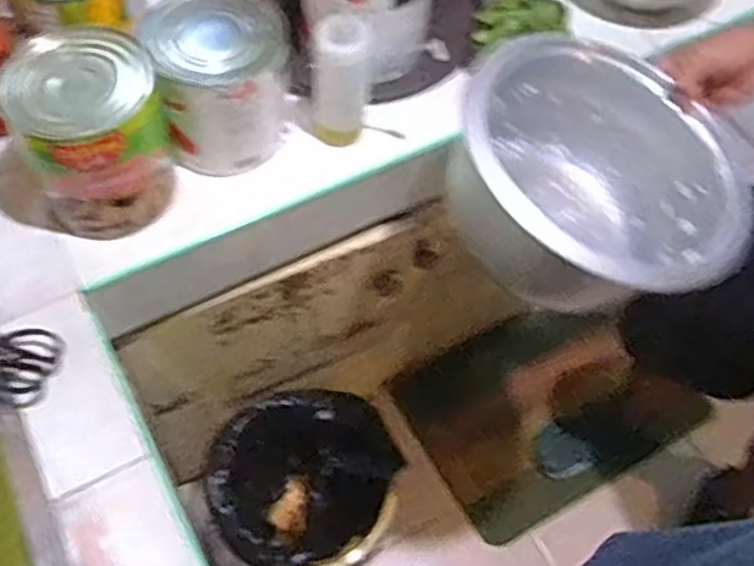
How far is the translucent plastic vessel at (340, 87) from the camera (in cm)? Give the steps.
Opposite edges: (341, 13), (340, 146)
Real size ~ 15.1 cm
Apparent size = sqrt((341 - 340)**2 + (146 - 13)**2) = 133 px
Focal length ~ 740 px
Distance from the camera = focal length * real size / apparent size = 740 * 15.1 / 133 = 84.0 cm
